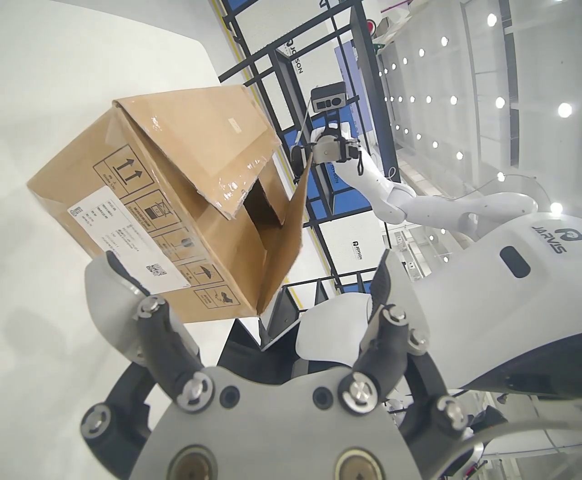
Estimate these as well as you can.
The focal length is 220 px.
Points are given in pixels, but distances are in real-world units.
Between the spot at x=106, y=22 and the spot at x=95, y=21, the distance is 27mm.
Looking through the camera, the spot at x=196, y=212 is about 198mm away.
The estimated depth of the spot at x=95, y=21 from the camera is 299mm.
The spot at x=475, y=122 sits 3804mm from the camera.
